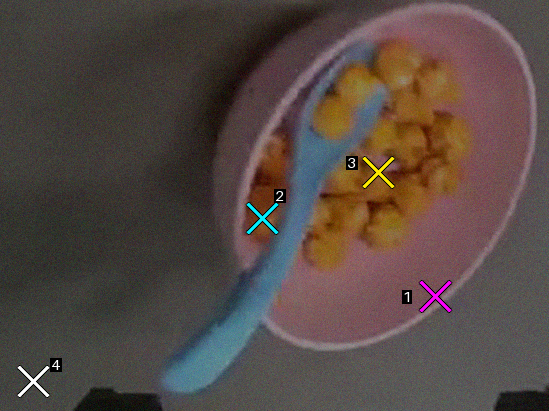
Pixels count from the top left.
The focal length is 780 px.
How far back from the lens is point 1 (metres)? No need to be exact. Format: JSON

{"value_m": 0.31}

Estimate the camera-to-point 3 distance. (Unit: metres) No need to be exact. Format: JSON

{"value_m": 0.32}

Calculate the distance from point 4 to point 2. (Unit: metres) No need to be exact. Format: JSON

{"value_m": 0.10}

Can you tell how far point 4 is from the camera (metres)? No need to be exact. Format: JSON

{"value_m": 0.30}

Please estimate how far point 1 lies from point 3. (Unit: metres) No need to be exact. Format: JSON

{"value_m": 0.06}

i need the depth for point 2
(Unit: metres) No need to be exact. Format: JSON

{"value_m": 0.29}

